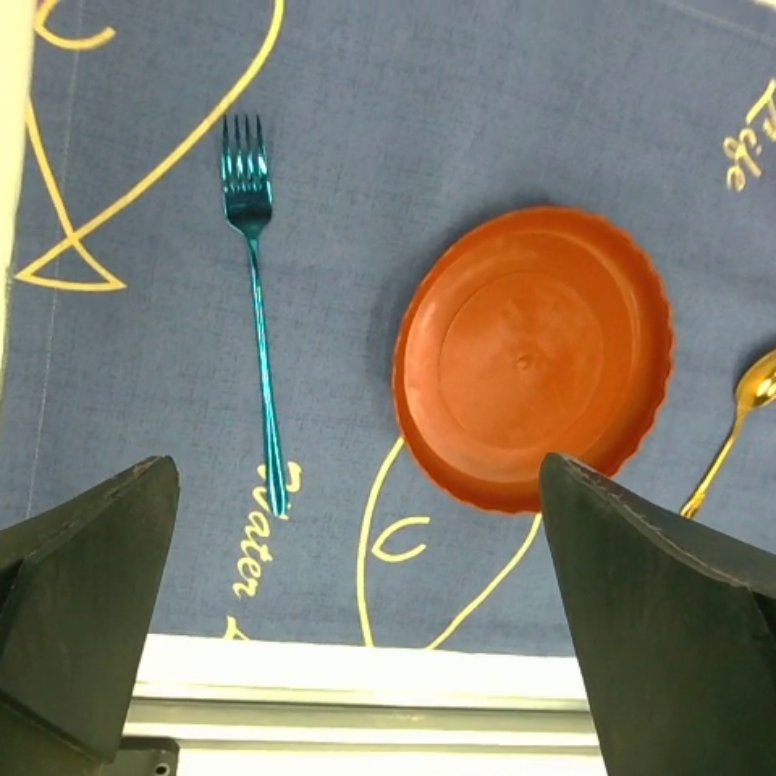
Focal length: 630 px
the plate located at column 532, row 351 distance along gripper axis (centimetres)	17.4
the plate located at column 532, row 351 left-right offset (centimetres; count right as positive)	10.2
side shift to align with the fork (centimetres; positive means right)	-5.7
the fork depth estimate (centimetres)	31.4
